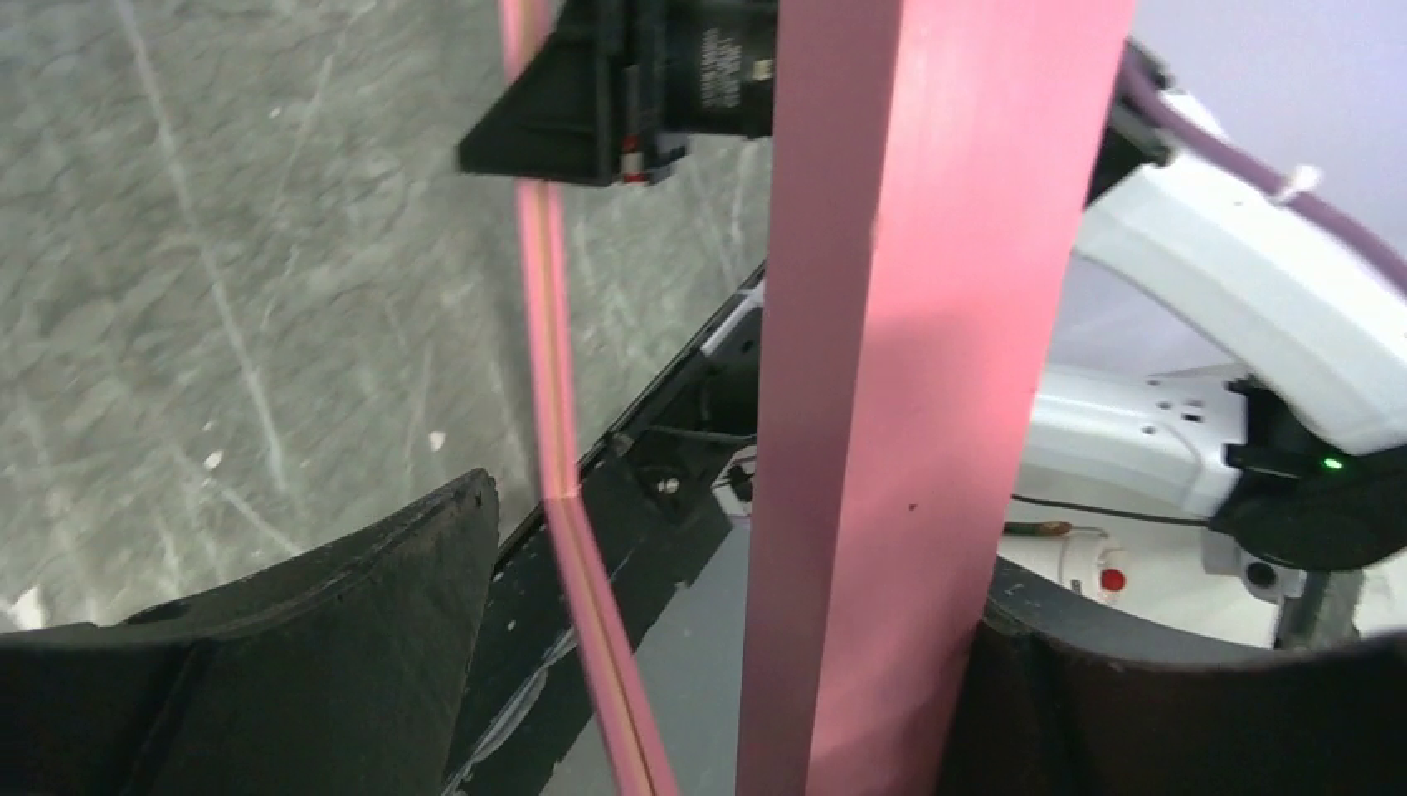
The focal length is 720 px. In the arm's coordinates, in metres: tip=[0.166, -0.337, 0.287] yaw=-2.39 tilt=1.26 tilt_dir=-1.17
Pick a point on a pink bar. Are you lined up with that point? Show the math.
Pink bar: pixel (939, 92)
Where the gripper would land if lowered vertically: (254, 519)
Offset right in the image ≈ -0.057 m (measured in the arm's xy plane; from this camera angle, the point appears right of the landing spot)
Offset up in the image ≈ 0.022 m
Image right, in the arm's axes = (cos(yaw), sin(yaw)) = (cos(-2.39), sin(-2.39)) = (-0.731, -0.683)
Image up, in the arm's axes = (-sin(yaw), cos(yaw)) = (0.683, -0.731)
Move = offset right × image right + offset up × image up = -0.057 × (-0.731, -0.683) + 0.022 × (0.683, -0.731) = (0.057, 0.023) m
Goal = tip + move = (0.166, -0.337) + (0.057, 0.023) = (0.223, -0.314) m
Distance to move = √(0.057² + 0.023²) = 0.061 m
Lined up (within 0.02 m)? 0.061 ≥ 0.02, so no
